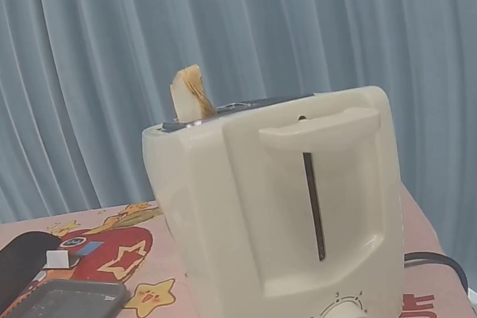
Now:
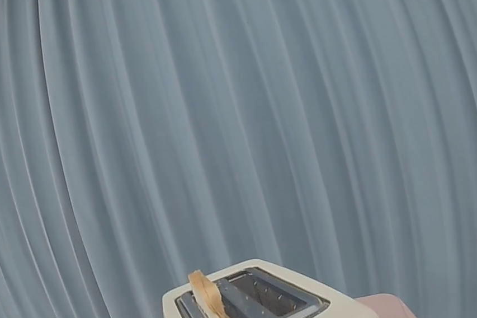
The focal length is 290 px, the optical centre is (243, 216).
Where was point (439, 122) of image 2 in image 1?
[455, 30]
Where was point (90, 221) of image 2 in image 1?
[84, 118]
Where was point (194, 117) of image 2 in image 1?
[195, 3]
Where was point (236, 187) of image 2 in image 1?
[236, 78]
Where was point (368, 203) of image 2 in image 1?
hidden
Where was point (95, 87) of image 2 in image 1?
out of view
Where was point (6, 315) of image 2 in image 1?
[3, 224]
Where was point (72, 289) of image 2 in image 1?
[66, 190]
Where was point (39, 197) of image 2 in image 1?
[31, 97]
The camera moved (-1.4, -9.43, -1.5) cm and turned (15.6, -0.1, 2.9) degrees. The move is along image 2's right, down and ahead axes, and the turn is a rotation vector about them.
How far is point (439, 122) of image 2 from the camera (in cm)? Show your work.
Same point in image 1: (455, 30)
Lens distortion: too large to triangulate
Depth ≈ 81.3 cm
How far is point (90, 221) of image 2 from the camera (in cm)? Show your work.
Same point in image 1: (84, 118)
Lens distortion: too large to triangulate
Depth ≈ 116.8 cm
